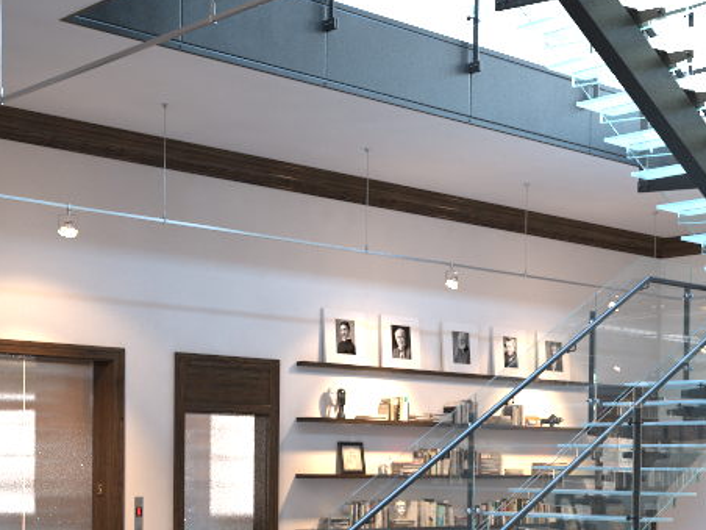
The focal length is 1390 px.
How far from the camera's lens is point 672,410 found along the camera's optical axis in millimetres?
9714

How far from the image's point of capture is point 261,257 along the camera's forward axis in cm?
1232

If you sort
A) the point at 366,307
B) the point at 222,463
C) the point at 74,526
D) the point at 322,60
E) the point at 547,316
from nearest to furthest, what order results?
the point at 322,60 → the point at 74,526 → the point at 222,463 → the point at 366,307 → the point at 547,316

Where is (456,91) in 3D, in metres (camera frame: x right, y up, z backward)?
(0.79, 1.29, -10.83)

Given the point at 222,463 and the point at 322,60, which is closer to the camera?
the point at 322,60

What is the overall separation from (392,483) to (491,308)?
465 cm

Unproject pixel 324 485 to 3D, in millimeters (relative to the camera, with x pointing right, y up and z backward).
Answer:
(-266, -1996, -12527)

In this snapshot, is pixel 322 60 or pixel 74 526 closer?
pixel 322 60

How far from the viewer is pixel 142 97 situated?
33.8 feet

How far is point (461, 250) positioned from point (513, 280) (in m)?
0.80

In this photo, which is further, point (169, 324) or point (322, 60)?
point (169, 324)

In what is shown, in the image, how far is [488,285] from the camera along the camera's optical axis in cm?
1425

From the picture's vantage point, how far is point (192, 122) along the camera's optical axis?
11.0 meters

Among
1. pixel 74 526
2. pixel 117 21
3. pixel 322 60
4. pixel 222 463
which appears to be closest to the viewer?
pixel 117 21

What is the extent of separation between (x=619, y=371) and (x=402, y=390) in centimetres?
238

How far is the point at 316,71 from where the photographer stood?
32.5ft

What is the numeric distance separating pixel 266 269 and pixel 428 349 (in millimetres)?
2107

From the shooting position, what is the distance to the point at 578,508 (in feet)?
29.3

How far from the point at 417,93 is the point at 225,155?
2.13 meters

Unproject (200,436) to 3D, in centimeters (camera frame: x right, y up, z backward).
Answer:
(-132, -147, -1192)

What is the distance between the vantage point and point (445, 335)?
45.0 feet

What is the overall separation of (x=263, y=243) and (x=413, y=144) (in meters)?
1.66

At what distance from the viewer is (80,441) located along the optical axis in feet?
36.8
